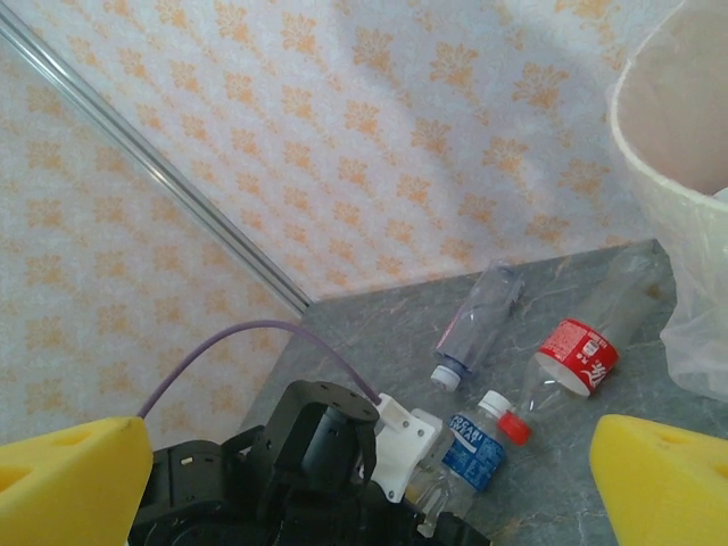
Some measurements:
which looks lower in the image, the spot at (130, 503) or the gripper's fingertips the spot at (130, 503)
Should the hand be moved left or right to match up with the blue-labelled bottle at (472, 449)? right
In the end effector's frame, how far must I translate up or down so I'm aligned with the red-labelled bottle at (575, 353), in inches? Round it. down: 7 in
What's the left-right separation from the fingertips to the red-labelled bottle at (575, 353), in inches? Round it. right: 8 in
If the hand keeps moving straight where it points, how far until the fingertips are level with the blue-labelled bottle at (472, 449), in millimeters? 235 mm
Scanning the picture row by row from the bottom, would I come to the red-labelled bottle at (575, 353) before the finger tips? no
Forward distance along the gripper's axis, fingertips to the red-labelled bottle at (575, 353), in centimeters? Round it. 27 cm
